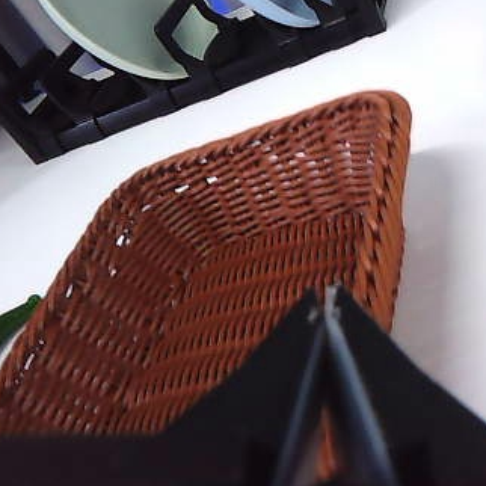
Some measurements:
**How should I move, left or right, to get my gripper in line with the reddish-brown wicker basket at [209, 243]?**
left

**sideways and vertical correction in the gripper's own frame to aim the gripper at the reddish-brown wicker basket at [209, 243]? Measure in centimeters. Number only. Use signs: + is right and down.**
[-7.1, 11.8]

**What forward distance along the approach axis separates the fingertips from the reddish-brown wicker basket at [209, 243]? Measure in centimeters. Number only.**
25.9

